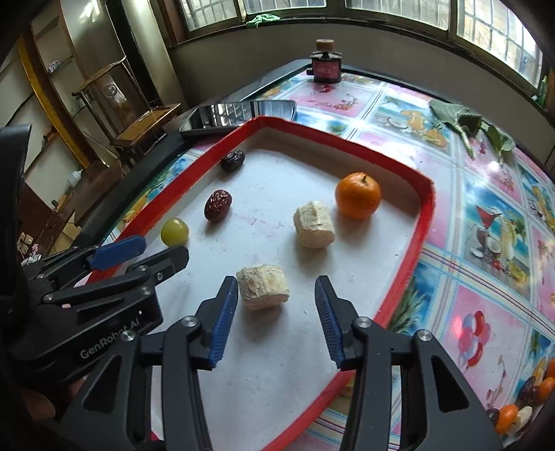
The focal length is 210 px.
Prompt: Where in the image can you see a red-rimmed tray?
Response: (x=421, y=222)

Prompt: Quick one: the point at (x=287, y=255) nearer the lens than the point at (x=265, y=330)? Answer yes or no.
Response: no

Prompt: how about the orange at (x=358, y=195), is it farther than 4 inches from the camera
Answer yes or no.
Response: yes

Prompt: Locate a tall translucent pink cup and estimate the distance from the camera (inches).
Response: No tall translucent pink cup in view, so I can't say.

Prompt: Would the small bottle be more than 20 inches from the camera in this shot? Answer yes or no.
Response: no

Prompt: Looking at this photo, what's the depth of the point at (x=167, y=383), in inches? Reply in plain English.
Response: Looking through the camera, the point at (x=167, y=383) is about 1.8 inches away.

